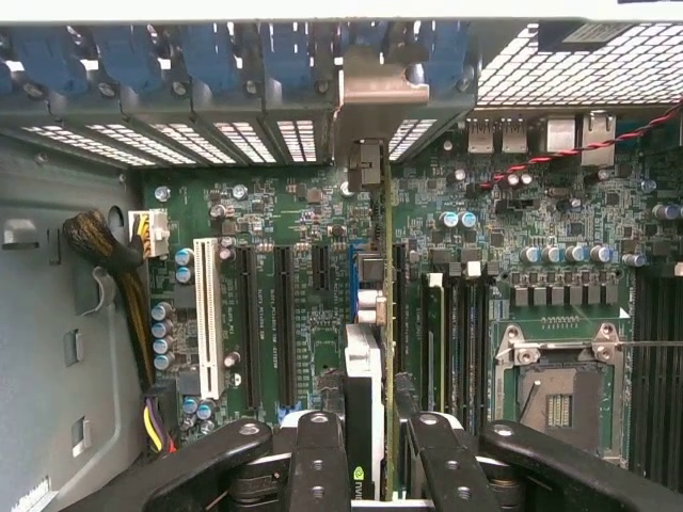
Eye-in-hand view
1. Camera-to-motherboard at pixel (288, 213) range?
It's 23.0 cm away.
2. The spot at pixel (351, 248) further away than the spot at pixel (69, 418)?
yep
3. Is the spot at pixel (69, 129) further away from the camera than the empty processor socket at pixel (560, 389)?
nope
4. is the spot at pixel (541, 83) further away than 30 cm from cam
nope
